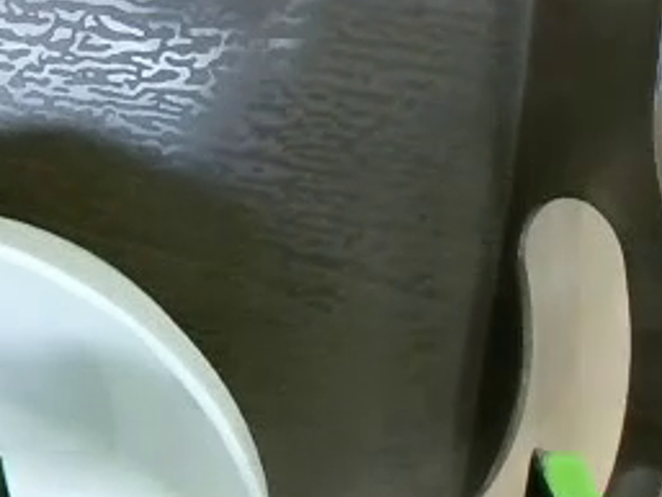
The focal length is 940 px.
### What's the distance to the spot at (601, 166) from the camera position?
161 mm.

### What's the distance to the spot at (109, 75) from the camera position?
166 mm.

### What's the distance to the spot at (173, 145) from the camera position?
171 mm.

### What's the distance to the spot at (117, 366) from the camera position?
158 mm.

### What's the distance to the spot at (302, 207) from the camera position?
178 mm.

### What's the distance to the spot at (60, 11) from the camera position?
161 mm.

